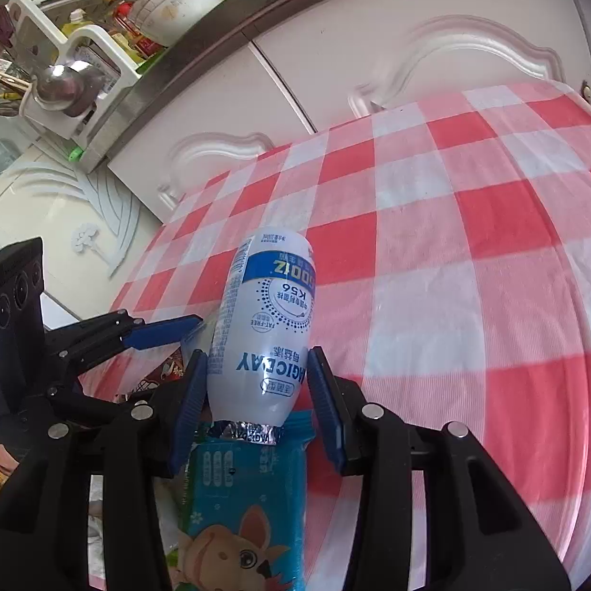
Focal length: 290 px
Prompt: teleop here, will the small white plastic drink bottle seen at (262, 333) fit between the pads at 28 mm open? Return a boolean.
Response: false

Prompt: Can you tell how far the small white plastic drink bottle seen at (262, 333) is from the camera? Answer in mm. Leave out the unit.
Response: 107

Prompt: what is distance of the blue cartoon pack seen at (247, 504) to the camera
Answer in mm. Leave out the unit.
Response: 94

